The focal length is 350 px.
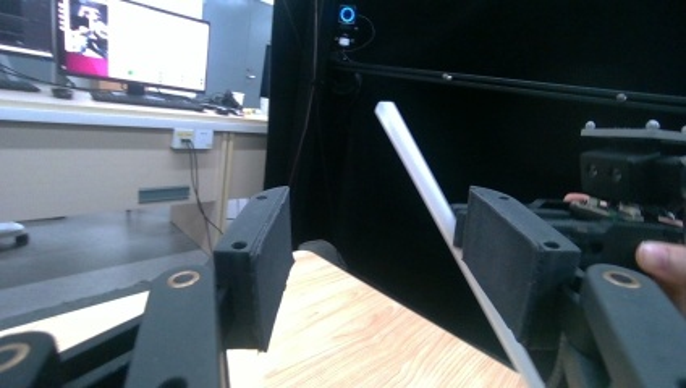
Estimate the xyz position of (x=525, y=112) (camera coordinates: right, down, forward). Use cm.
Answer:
(54.9, -24.8, 105.6)

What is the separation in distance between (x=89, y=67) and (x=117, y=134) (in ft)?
1.371

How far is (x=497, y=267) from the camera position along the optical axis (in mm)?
91

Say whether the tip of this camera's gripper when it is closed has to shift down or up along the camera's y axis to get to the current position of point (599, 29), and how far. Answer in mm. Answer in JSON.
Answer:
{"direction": "up", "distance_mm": 440}

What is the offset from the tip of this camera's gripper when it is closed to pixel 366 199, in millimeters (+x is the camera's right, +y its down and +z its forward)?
(92, 16, 1429)

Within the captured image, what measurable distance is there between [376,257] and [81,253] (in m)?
1.357

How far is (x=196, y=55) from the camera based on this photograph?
1759 mm

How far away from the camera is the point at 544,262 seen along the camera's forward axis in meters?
0.073

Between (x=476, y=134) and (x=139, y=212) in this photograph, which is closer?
(x=476, y=134)

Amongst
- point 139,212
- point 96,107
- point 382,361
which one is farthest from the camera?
point 139,212

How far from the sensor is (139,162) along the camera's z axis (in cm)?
140.0

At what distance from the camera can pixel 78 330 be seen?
42.8 centimetres

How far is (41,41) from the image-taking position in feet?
4.497

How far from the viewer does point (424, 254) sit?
135.7 cm

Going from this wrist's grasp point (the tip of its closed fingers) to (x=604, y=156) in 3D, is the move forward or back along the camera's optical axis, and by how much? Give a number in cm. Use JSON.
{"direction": "forward", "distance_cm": 11.7}

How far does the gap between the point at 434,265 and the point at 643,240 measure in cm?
118.7

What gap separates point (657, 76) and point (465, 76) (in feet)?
1.566

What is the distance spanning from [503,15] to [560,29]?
176mm

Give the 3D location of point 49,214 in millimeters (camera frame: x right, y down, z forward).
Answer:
(-1052, 71, 1246)

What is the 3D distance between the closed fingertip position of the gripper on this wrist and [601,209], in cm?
20.1

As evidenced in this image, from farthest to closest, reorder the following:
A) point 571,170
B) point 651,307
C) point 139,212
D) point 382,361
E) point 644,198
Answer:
point 139,212 > point 571,170 > point 382,361 > point 644,198 > point 651,307

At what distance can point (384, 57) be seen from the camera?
1.375 metres

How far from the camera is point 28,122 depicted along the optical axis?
1129 millimetres

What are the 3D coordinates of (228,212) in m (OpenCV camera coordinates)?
(-0.613, 0.098, 1.881)

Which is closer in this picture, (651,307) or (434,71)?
(651,307)

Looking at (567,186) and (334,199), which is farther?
(334,199)

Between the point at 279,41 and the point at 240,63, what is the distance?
335.3cm
